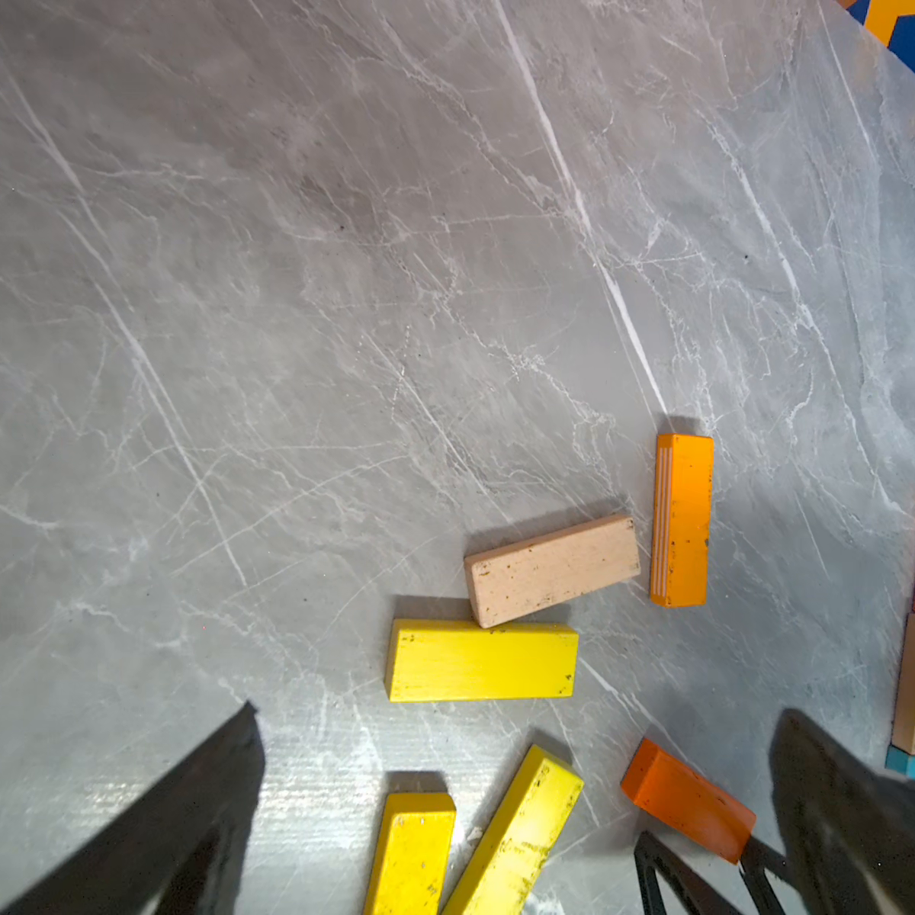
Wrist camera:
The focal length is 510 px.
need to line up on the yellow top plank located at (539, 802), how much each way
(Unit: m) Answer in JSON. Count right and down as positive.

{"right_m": 0.01, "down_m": 0.16}

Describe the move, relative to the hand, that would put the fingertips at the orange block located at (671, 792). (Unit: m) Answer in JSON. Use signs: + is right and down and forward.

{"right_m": 0.08, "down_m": 0.19, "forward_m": 0.10}

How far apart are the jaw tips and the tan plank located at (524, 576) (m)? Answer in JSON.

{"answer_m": 0.15}

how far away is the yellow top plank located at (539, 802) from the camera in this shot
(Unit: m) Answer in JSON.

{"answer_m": 0.25}

